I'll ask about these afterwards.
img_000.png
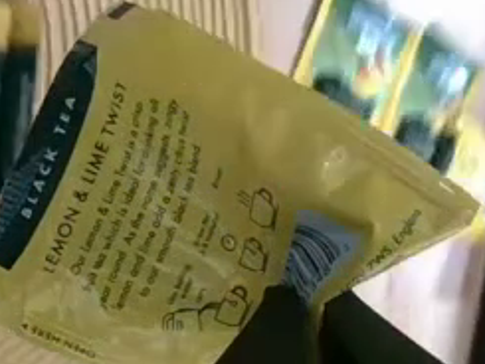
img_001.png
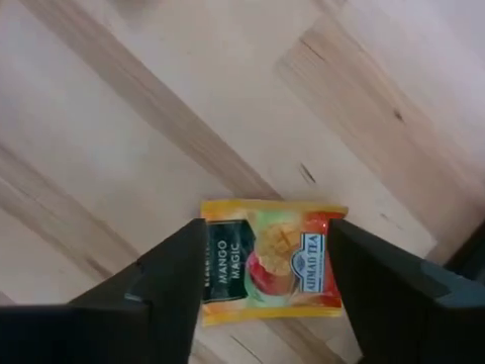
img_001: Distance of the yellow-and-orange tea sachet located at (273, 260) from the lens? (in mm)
About 166 mm

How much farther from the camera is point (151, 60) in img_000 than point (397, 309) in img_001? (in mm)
45 mm

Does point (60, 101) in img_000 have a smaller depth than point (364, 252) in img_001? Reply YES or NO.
NO

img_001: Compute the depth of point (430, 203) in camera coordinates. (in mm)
About 174 mm

